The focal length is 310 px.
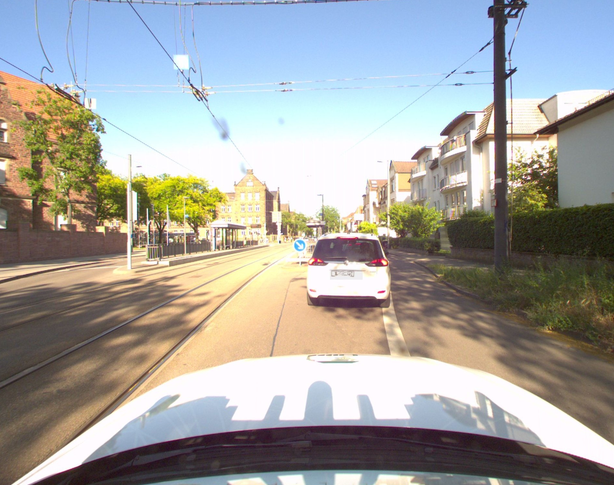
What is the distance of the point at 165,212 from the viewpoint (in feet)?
176

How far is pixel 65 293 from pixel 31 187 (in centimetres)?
3122

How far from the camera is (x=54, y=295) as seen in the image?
31.7 ft

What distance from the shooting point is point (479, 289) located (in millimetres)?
7623

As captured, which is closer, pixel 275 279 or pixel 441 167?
pixel 275 279

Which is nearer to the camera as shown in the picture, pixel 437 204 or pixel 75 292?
pixel 75 292

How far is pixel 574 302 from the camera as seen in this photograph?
4703 millimetres

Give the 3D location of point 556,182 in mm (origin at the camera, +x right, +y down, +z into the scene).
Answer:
(14322, -3359, 16872)

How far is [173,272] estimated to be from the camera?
15246 millimetres

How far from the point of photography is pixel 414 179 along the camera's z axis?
37.7 meters

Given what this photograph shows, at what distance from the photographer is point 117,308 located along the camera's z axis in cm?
741

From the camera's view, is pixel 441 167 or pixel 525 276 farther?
pixel 441 167

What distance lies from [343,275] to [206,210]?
171 ft

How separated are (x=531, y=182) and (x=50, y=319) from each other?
20997 mm

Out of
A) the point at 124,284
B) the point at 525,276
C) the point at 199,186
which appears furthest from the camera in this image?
the point at 199,186

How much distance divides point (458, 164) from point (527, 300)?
2381 centimetres

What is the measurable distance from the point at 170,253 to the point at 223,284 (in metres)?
14.3

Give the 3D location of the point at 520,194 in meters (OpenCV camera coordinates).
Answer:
(12.50, -2.79, 17.40)

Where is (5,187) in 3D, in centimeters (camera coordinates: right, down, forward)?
(-2961, -545, 3309)

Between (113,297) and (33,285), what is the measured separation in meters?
5.18

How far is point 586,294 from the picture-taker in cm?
498

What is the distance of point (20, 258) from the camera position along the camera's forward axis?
21472 millimetres

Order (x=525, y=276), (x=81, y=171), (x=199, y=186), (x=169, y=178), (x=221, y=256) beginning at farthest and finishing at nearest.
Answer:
(x=199, y=186), (x=169, y=178), (x=81, y=171), (x=221, y=256), (x=525, y=276)
